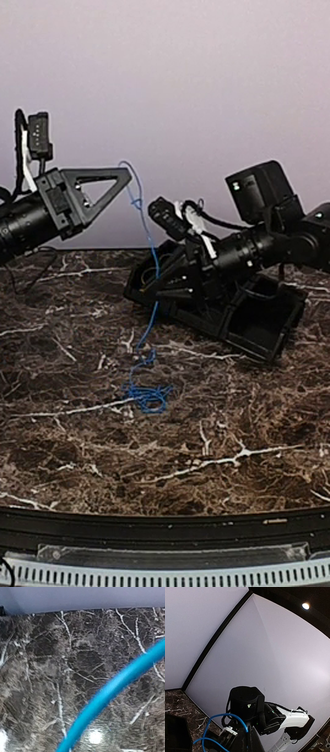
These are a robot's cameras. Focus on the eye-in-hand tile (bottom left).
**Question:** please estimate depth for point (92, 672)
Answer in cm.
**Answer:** 49.6

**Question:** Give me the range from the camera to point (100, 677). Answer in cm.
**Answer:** 48.6

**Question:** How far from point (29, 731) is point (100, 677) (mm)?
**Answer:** 186

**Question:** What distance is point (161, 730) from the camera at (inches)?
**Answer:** 15.9

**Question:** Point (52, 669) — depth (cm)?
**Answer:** 50.2

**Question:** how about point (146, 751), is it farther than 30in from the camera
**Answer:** nope

